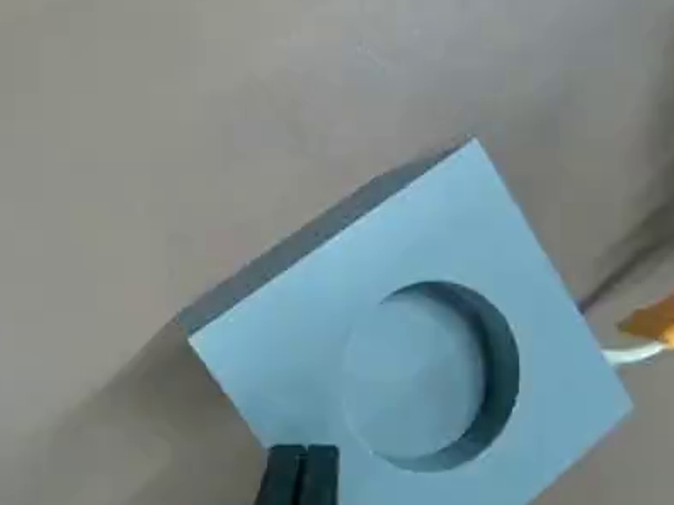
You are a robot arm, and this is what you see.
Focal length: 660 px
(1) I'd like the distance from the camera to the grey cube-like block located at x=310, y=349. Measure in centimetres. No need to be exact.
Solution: 16 cm
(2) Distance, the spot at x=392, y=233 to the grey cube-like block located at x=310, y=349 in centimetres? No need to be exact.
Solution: 4 cm
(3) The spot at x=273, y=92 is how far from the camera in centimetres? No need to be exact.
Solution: 24 cm
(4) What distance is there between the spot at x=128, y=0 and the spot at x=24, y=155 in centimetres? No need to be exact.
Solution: 6 cm
